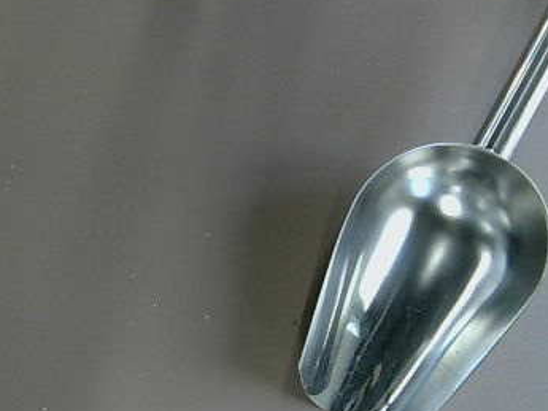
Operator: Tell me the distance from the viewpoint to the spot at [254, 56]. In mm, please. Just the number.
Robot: 392
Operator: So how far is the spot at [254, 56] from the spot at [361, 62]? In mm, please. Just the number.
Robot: 57
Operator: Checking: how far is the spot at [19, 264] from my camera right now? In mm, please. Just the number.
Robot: 360
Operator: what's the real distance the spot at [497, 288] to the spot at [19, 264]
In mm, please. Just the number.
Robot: 235
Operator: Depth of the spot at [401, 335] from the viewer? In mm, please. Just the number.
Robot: 364
